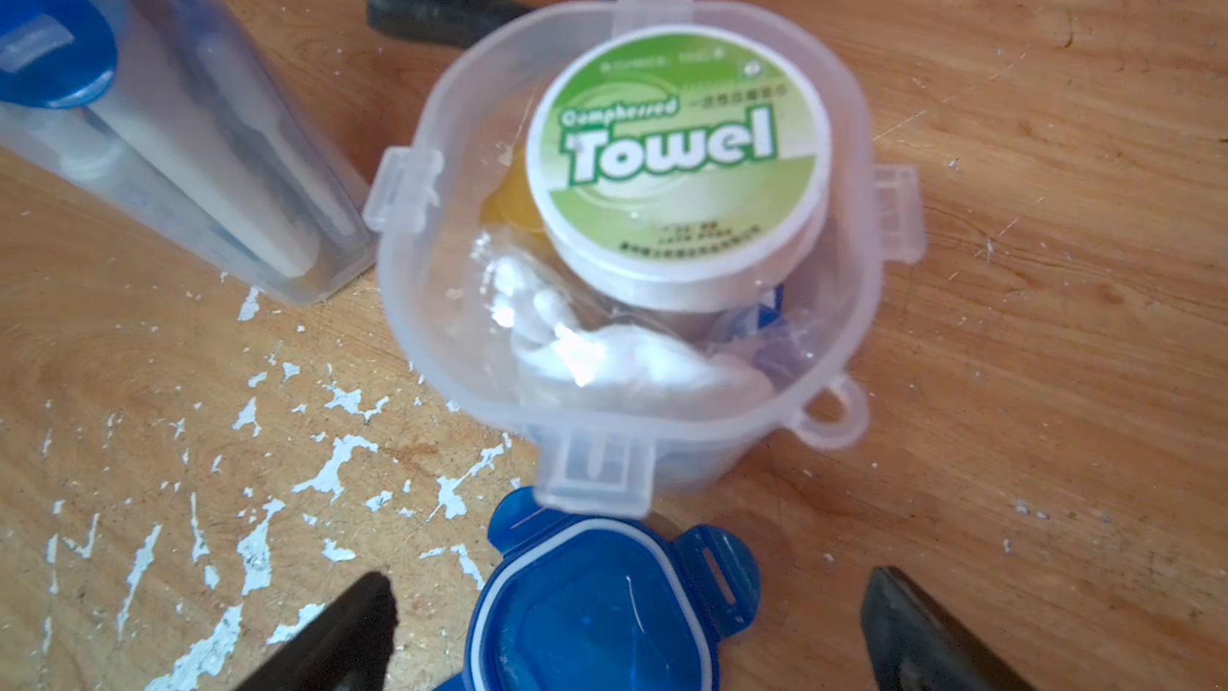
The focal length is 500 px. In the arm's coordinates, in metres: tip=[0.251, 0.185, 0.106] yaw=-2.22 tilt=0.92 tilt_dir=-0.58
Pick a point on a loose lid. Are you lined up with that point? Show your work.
Loose lid: at (591, 655)
Where the gripper would land if it went straight down: (656, 586)
Gap right in the image ≈ -0.020 m
Gap up in the image ≈ -0.019 m
Image right, in the arm's axes = (cos(yaw), sin(yaw)) = (cos(-2.22), sin(-2.22)) = (-0.605, -0.797)
Image up, in the arm's axes = (-sin(yaw), cos(yaw)) = (0.797, -0.605)
Move = gap right × image right + gap up × image up = -0.020 × (-0.605, -0.797) + (-0.019) × (0.797, -0.605) = (-0.003, 0.027) m
New position = tip + move = (0.251, 0.185) + (-0.003, 0.027) = (0.248, 0.212) m
Distance to move = √((-0.003)² + 0.027²) = 0.027 m
Lined up (within 0.02 m)? 0.027 ≥ 0.02, so no
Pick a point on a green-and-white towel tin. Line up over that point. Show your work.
Green-and-white towel tin: at (680, 164)
Where the gripper would land if it went straight down: (656, 586)
Gap right in the image ≈ 0.011 m
Gap up in the image ≈ 0.066 m
Image right, in the arm's axes = (cos(yaw), sin(yaw)) = (cos(-2.22), sin(-2.22)) = (-0.605, -0.797)
Image up, in the arm's axes = (-sin(yaw), cos(yaw)) = (0.797, -0.605)
Move = gap right × image right + gap up × image up = 0.011 × (-0.605, -0.797) + 0.066 × (0.797, -0.605) = (0.046, -0.049) m
New position = tip + move = (0.251, 0.185) + (0.046, -0.049) = (0.297, 0.136) m
Distance to move = √(0.046² + (-0.049)²) = 0.067 m
Lined up to begin with (within 0.02 m)? 0.067 ≥ 0.02, so no
